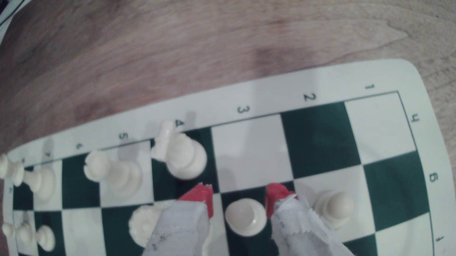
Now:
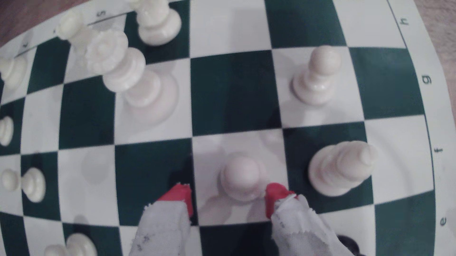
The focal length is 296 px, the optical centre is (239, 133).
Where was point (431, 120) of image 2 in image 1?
[434, 214]
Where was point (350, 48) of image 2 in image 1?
[363, 166]
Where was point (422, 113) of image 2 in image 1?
[427, 210]
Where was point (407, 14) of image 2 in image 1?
[418, 106]
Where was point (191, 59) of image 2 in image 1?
[221, 194]
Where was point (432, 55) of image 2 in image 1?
[440, 146]
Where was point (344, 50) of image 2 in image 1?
[358, 169]
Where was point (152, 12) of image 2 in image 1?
[179, 158]
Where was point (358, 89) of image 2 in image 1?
[370, 205]
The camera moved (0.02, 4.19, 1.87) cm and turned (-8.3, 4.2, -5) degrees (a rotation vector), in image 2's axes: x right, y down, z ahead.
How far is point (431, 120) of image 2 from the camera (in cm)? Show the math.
Match in image 1: (434, 214)
Lens distortion: too large to triangulate
Depth: about 11.5 cm
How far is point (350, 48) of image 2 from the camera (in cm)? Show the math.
Match in image 1: (363, 166)
Lens distortion: too large to triangulate
Depth: about 12.5 cm
